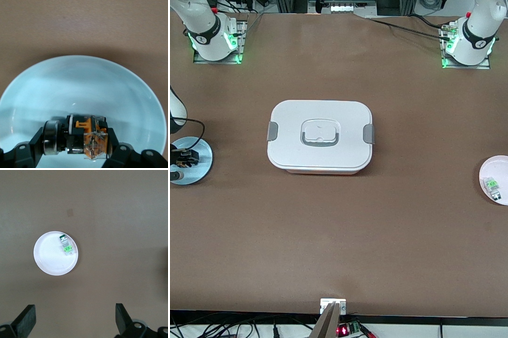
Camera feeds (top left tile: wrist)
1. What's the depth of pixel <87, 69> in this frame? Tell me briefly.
The range from the camera to pixel <87, 69> is 0.139 m.
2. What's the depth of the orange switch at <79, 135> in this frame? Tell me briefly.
The range from the camera to the orange switch at <79, 135> is 0.129 m.
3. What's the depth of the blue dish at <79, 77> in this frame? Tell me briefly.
The range from the camera to the blue dish at <79, 77> is 0.144 m.
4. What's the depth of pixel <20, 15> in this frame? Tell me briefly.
The range from the camera to pixel <20, 15> is 0.132 m.
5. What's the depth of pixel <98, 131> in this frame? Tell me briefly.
The range from the camera to pixel <98, 131> is 0.135 m.
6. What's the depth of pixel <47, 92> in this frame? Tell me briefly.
The range from the camera to pixel <47, 92> is 0.153 m.
